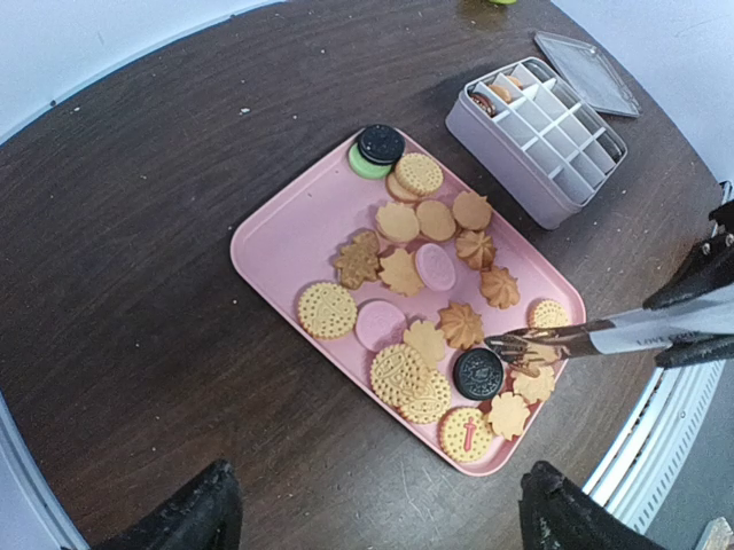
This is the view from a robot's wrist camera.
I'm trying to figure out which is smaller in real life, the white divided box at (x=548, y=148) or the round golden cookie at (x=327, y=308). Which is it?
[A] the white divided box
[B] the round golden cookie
[B]
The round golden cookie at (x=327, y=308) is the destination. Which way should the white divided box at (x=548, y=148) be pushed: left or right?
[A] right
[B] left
[B]
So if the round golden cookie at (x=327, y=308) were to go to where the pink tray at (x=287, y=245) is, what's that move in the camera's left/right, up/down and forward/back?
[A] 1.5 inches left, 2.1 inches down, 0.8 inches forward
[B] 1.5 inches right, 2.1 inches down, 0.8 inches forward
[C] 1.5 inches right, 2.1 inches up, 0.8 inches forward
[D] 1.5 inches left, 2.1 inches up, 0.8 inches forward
[D]
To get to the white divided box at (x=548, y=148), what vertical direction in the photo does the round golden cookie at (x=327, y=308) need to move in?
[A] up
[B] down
[A]
